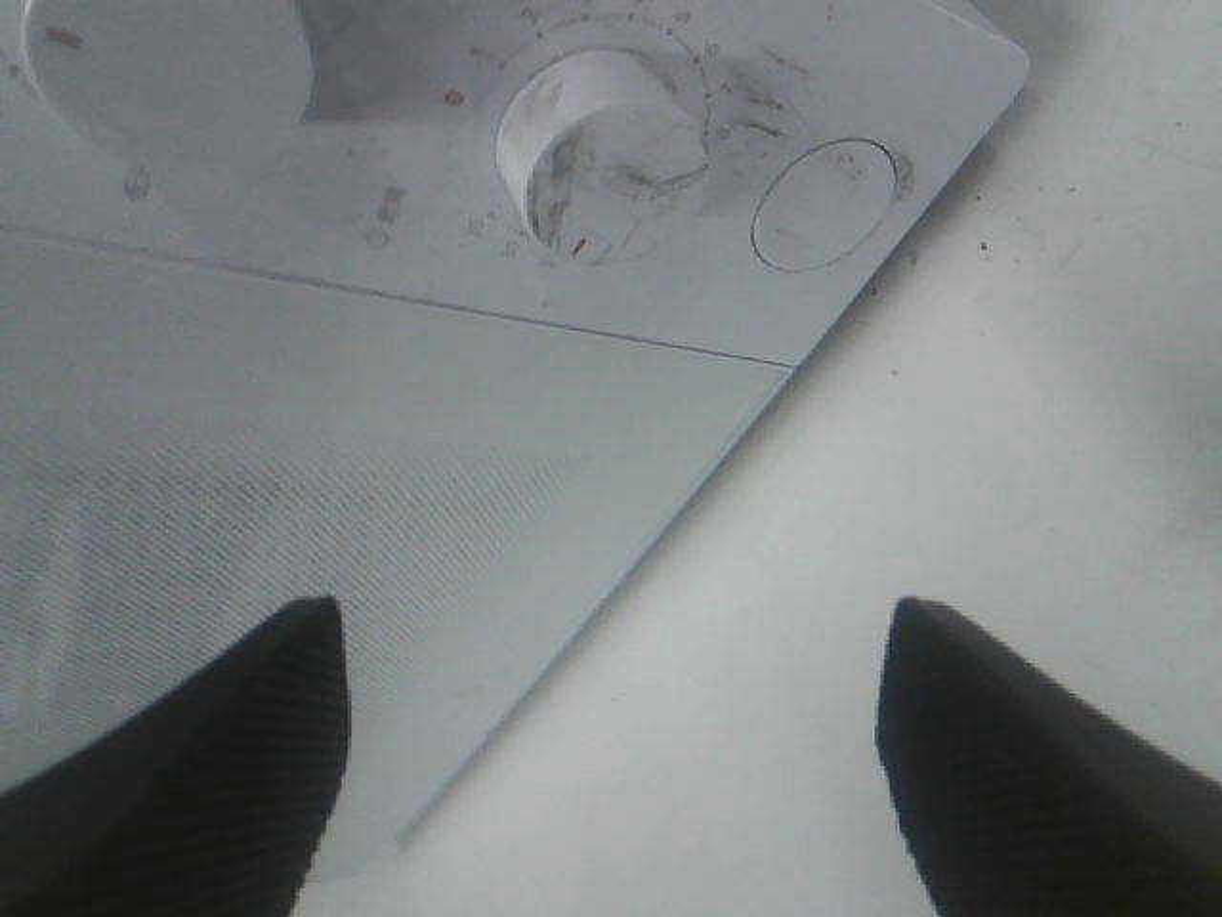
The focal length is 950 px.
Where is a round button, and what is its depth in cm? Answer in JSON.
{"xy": [825, 201], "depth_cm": 21.6}
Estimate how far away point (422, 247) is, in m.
0.188
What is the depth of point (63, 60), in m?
0.126
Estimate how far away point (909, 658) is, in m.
0.110
